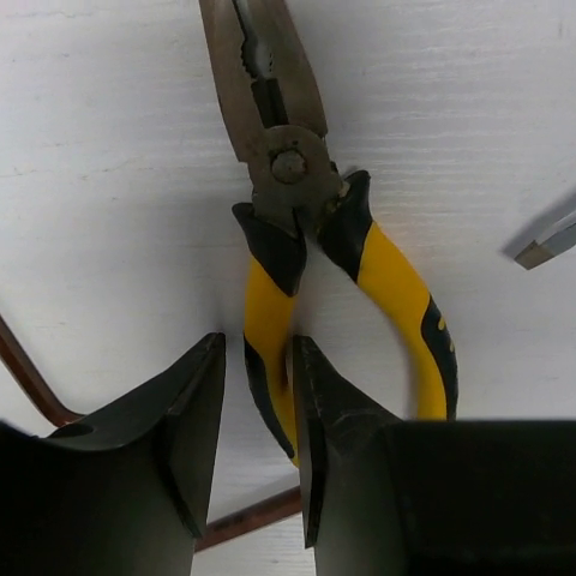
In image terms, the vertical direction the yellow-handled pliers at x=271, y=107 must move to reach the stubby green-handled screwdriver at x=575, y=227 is down.
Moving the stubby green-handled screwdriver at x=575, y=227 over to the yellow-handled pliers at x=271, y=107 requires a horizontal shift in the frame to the left.
